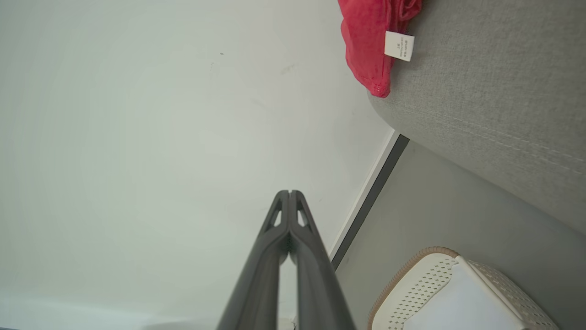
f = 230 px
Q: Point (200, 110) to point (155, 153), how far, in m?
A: 0.182
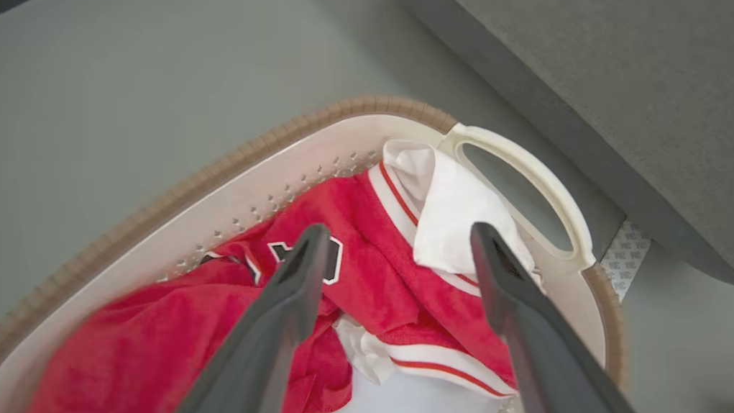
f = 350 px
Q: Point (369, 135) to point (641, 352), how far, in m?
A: 0.377
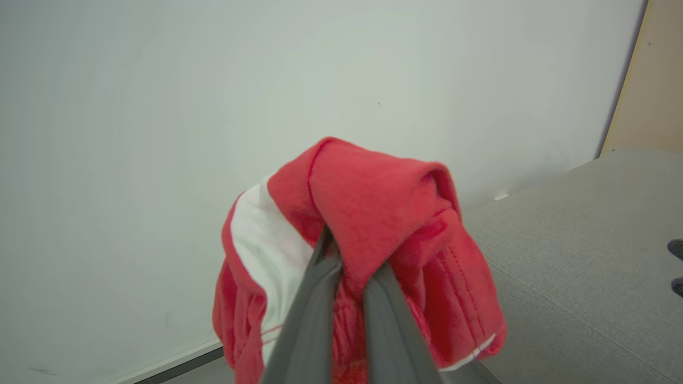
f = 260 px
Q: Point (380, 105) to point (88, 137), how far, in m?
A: 0.605
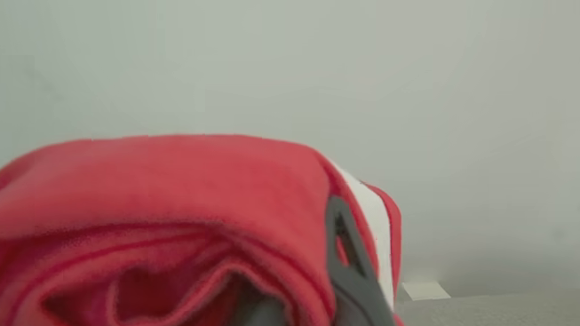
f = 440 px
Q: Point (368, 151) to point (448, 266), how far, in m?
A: 0.284
